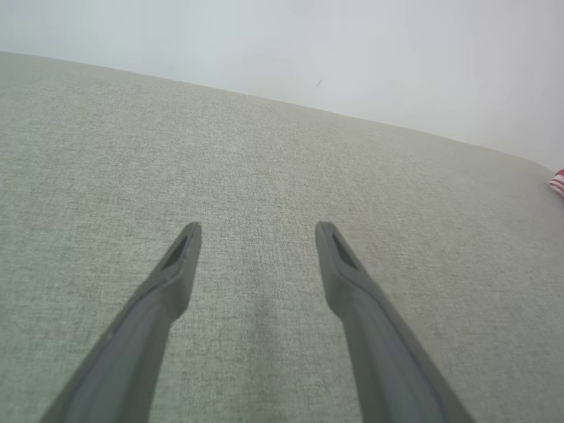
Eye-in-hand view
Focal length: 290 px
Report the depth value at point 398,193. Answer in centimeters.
25.7
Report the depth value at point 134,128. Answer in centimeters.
21.5
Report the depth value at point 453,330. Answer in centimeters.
17.0
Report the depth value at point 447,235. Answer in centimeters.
23.3
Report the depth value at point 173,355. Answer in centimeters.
11.4
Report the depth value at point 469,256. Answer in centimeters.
22.3
